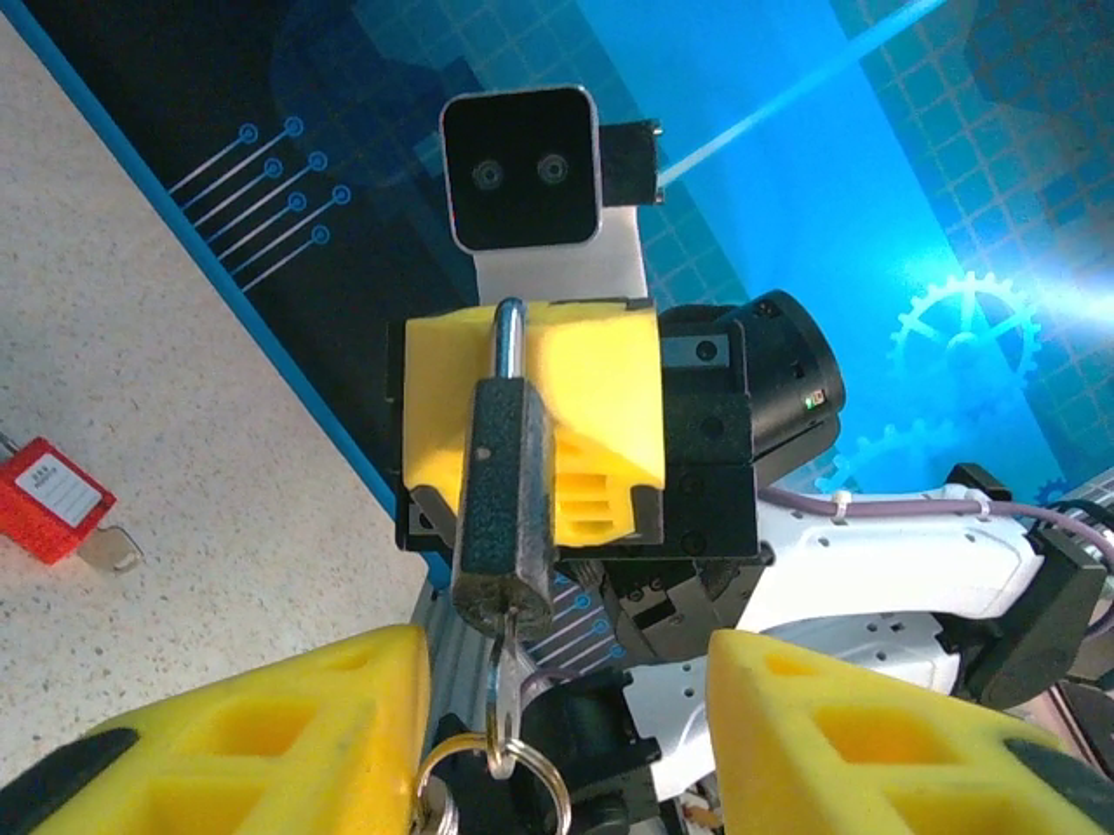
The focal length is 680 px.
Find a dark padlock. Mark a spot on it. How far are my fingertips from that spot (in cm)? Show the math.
Where the fingertips would meet: at (566, 665), depth ≈ 9.3 cm
Dark padlock: at (505, 552), depth ≈ 8.1 cm
Forward = object depth - fingertip depth = 8.1 - 9.3 = -1.2 cm
Right of the fingertips ≈ -0.7 cm
Down from the fingertips ≈ -1.8 cm
Total distance = √(forward² + right² + down²) = √((-1.2)² + (-0.7)² + (-1.8)²) = 2.3 cm
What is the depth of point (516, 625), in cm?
9.1
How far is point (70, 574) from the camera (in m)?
0.306
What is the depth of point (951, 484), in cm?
39.2
